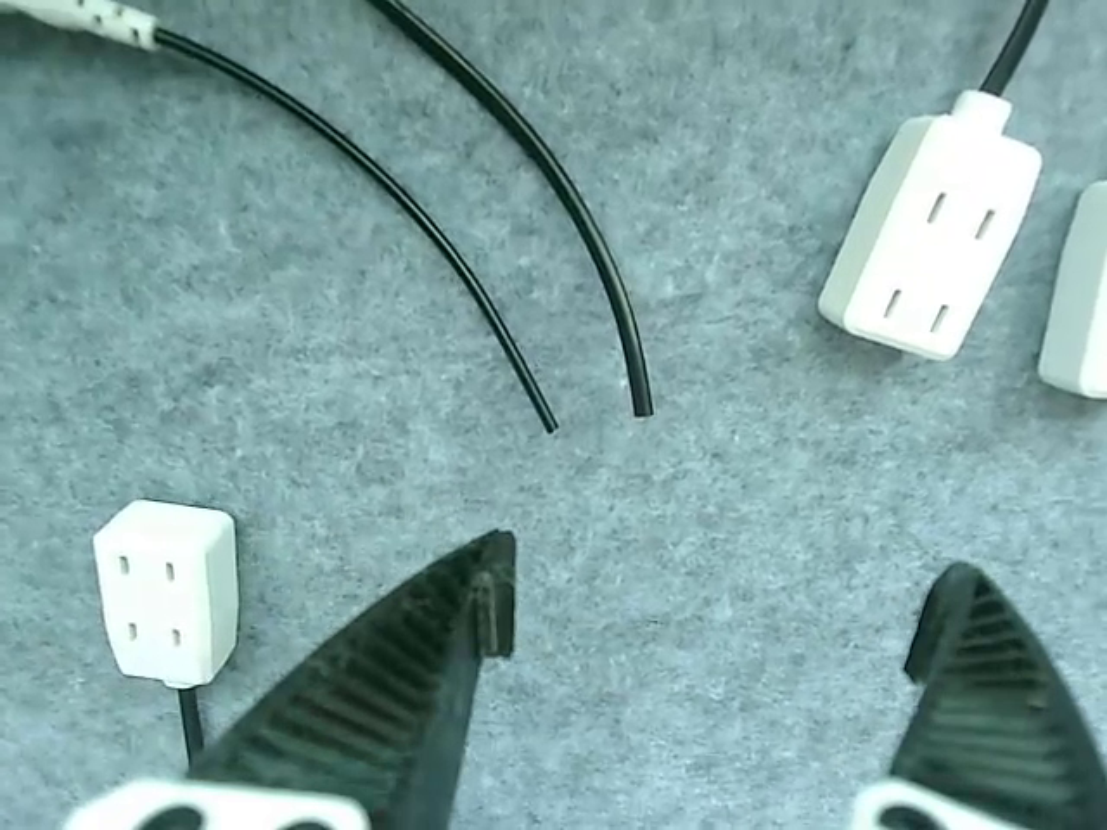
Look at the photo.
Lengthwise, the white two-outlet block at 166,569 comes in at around 50 mm.
